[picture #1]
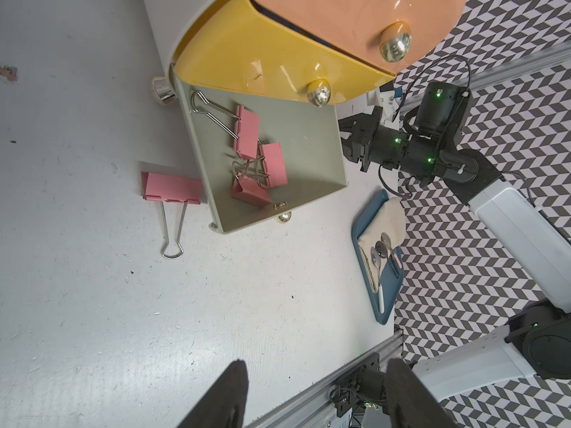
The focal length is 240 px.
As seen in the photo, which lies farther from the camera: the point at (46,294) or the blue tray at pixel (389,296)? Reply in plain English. The blue tray at pixel (389,296), it's more distant.
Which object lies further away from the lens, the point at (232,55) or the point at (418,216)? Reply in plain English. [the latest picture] The point at (418,216) is further away.
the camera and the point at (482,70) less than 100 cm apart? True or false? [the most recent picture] true
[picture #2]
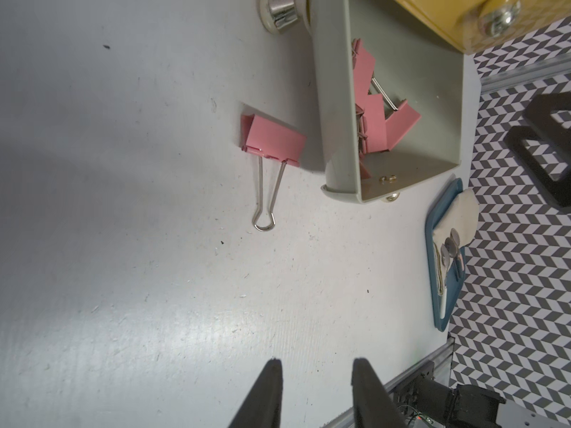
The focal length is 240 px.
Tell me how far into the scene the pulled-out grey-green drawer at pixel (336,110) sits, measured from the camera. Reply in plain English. Estimated at 14.6 cm.
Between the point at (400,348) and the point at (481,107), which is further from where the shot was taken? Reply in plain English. I think the point at (481,107).
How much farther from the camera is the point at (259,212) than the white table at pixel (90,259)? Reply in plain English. by 6.5 cm
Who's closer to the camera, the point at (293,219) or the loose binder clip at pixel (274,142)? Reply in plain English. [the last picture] Going with the loose binder clip at pixel (274,142).
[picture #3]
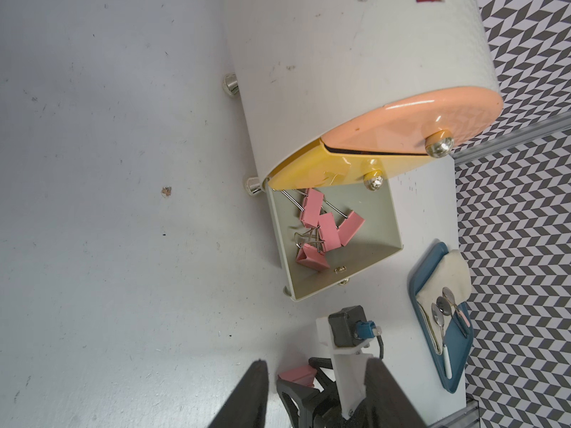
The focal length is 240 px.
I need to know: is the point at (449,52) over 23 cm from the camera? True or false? false
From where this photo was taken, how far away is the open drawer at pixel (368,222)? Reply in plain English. 37.3 cm from the camera.
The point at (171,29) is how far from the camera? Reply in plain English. That's 32.4 cm.
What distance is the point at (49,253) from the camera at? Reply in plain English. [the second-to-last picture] It's 12.8 cm away.
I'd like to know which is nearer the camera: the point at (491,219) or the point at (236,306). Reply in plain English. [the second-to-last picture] The point at (236,306) is nearer.
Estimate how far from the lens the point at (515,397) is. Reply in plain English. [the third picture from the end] About 54.5 cm from the camera.
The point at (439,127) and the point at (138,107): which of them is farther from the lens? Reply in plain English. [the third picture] The point at (138,107), it's more distant.
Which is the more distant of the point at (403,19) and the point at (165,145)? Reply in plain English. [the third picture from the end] It would be the point at (165,145).
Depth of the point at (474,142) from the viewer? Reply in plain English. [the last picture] Around 73.1 cm.
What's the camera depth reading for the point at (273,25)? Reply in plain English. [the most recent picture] Estimated at 19.3 cm.
